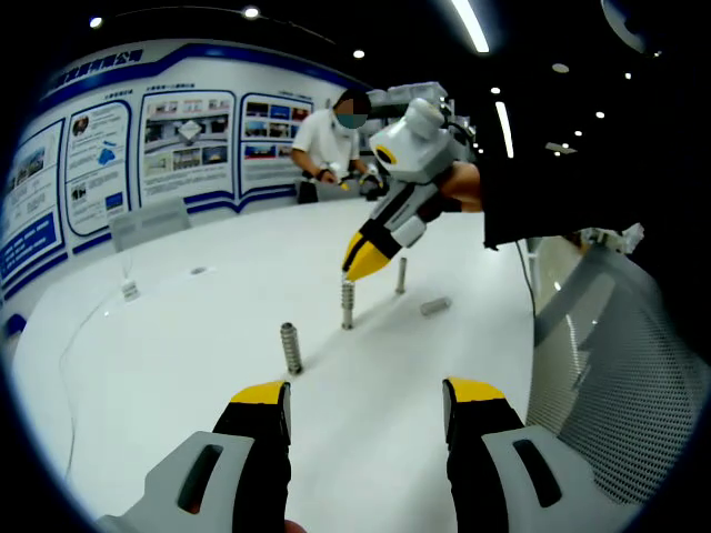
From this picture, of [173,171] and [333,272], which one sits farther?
[173,171]

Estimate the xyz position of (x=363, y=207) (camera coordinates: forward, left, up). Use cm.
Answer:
(125.9, -1.0, 36.1)

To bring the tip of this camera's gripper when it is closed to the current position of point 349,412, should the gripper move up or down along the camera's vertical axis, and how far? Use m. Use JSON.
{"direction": "down", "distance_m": 0.064}

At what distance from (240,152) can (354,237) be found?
7.513 ft

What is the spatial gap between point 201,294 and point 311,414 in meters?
0.30

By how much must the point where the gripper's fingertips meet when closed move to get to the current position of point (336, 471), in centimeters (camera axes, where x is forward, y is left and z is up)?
(1.2, 2.3, -8.8)

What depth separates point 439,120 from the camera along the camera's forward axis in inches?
7.12

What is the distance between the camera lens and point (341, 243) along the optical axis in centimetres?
62.3

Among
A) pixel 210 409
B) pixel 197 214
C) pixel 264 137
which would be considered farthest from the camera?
pixel 264 137

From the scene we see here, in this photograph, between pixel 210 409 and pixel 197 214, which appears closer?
pixel 210 409

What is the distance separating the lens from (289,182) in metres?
2.48

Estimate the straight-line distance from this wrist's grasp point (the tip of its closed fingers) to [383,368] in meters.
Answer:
0.13

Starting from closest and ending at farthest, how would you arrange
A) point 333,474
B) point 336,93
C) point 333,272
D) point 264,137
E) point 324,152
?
point 333,474
point 333,272
point 324,152
point 264,137
point 336,93

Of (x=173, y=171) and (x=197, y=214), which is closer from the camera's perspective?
(x=173, y=171)

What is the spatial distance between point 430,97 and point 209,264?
2467mm

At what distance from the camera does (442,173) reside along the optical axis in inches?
8.33

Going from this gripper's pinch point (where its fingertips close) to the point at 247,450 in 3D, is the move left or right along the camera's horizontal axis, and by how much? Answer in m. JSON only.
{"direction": "left", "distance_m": 0.038}

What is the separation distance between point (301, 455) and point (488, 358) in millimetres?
226

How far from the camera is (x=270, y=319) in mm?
301

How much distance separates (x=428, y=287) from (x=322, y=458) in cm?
32.8

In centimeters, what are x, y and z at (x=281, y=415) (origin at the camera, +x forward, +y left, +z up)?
(7.6, 3.1, -5.6)

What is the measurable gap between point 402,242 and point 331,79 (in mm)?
3298

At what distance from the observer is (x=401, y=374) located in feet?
0.73

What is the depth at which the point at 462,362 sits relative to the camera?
0.23m

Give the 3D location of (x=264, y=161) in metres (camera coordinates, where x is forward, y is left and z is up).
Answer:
(2.132, 1.019, 1.171)

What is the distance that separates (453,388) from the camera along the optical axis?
0.293ft

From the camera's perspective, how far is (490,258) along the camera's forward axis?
1.876 ft
